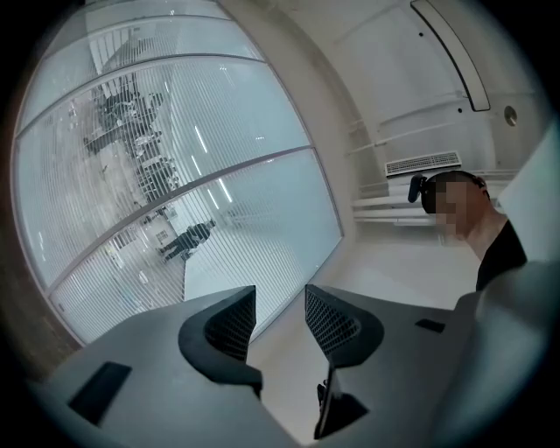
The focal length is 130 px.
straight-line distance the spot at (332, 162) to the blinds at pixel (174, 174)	1.29 metres
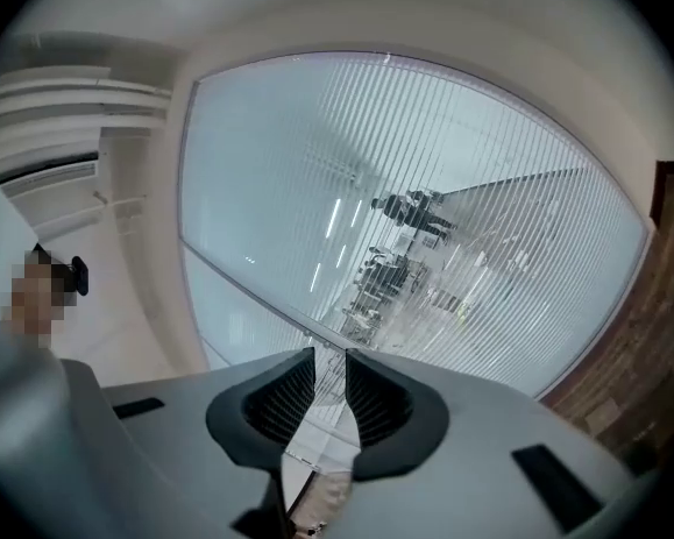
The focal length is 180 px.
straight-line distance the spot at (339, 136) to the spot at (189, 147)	0.86 metres
